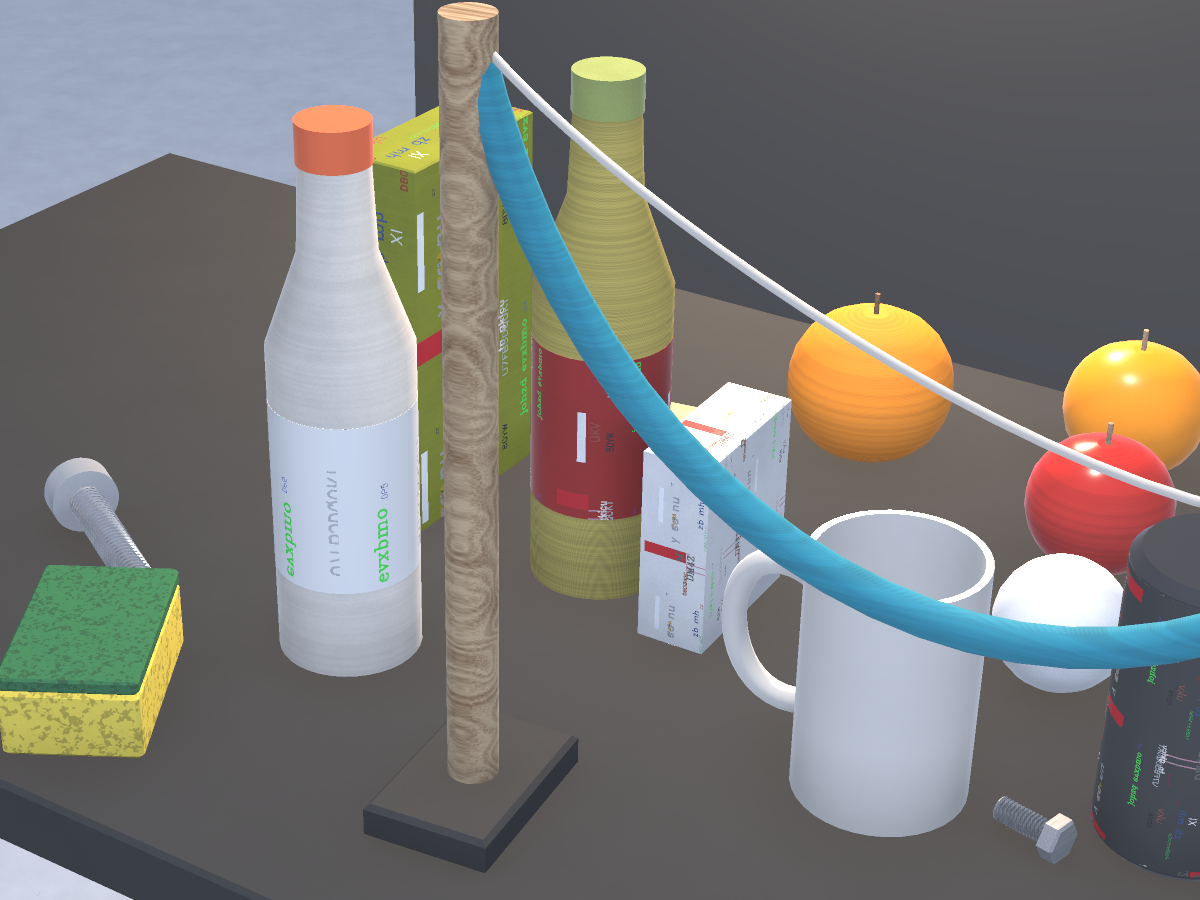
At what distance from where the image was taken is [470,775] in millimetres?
863

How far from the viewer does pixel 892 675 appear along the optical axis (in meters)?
0.83

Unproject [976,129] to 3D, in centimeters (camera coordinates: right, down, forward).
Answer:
(24.0, -20.4, 147.9)

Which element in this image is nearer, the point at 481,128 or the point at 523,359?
the point at 481,128

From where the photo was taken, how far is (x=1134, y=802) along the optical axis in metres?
0.84

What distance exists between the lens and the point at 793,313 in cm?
160.9

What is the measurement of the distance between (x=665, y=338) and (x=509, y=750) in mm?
191

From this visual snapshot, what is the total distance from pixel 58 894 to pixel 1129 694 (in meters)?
1.61

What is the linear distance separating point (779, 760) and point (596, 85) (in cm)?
27.5

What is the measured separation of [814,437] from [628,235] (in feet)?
0.68

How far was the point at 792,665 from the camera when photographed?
96.7 centimetres

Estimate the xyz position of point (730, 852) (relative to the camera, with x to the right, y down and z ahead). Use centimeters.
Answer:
(4.8, 14.9, 85.7)

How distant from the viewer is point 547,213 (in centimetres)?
75.4

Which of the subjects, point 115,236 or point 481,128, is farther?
point 115,236

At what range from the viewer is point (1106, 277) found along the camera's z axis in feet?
4.83

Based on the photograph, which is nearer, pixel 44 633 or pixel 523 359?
pixel 44 633

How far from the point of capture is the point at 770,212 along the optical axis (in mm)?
1586
